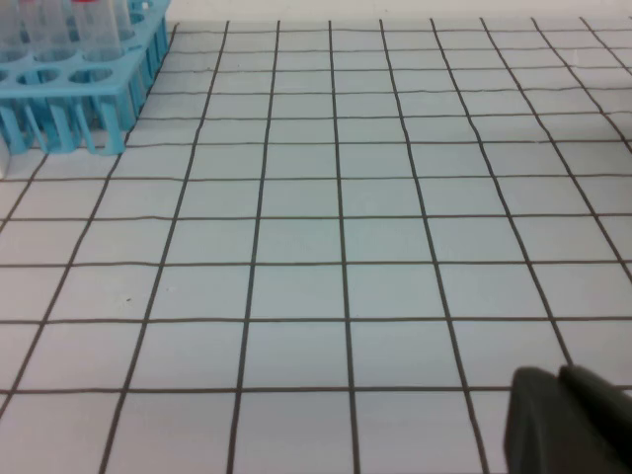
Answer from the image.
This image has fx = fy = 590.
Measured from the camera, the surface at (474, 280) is 29.7 centimetres away.
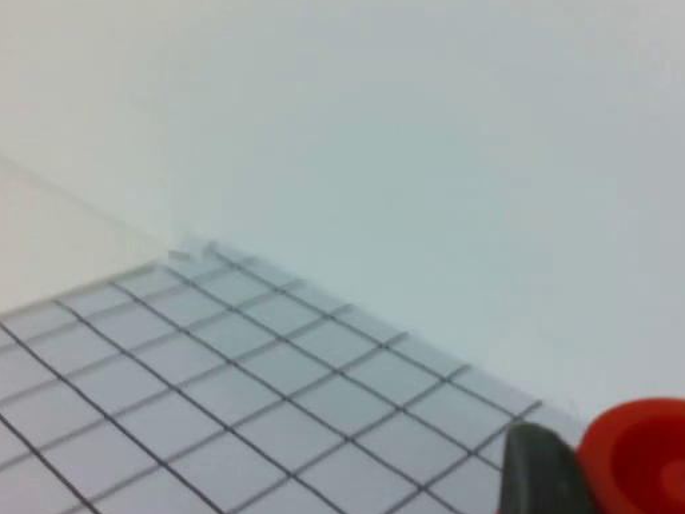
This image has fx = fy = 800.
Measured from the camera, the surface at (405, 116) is 38.9 centimetres away.
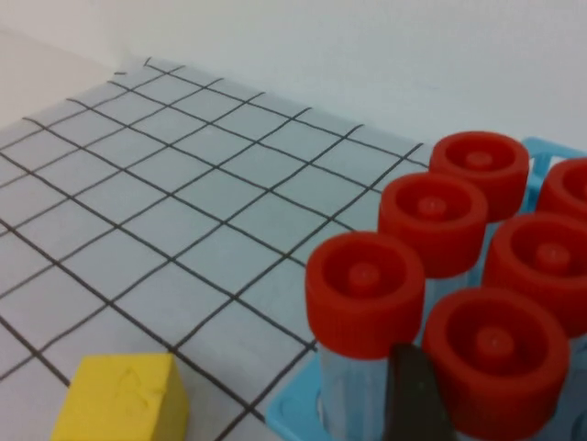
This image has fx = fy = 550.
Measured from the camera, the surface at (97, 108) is 42.5 centimetres away.
